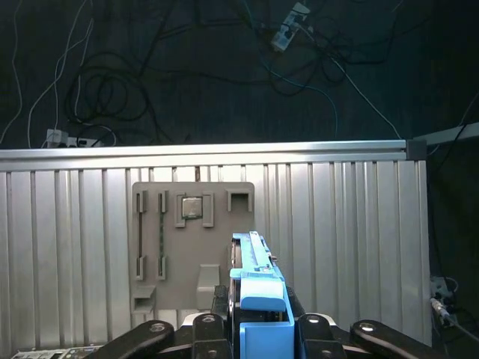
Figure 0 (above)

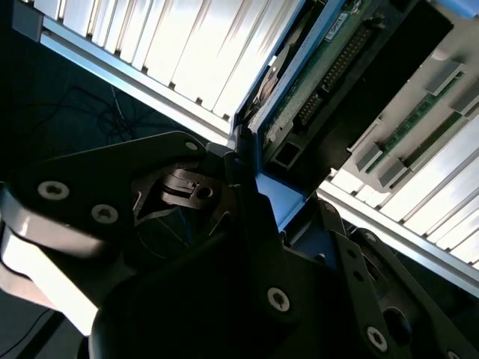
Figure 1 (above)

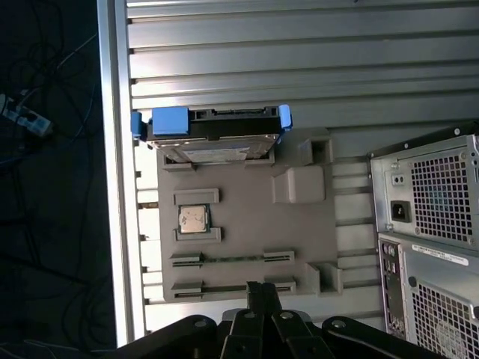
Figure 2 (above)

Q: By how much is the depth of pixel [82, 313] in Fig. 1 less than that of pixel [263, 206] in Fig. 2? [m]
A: 0.30m
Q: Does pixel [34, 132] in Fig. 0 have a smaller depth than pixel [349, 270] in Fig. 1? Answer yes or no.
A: no
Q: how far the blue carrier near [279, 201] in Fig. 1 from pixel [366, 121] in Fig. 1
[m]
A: 0.05m
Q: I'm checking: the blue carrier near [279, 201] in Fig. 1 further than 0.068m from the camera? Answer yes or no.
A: yes
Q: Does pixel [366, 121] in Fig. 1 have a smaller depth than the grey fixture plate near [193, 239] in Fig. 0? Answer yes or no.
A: yes
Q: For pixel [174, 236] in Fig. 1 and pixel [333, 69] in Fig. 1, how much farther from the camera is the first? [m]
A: 1.47m
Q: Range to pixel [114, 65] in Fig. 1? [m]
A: 0.38m
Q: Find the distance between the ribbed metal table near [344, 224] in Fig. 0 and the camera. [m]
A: 0.53m
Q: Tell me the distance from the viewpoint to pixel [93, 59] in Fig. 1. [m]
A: 0.38m
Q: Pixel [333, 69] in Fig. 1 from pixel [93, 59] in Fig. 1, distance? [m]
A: 0.37m
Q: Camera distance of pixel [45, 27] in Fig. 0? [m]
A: 1.32m
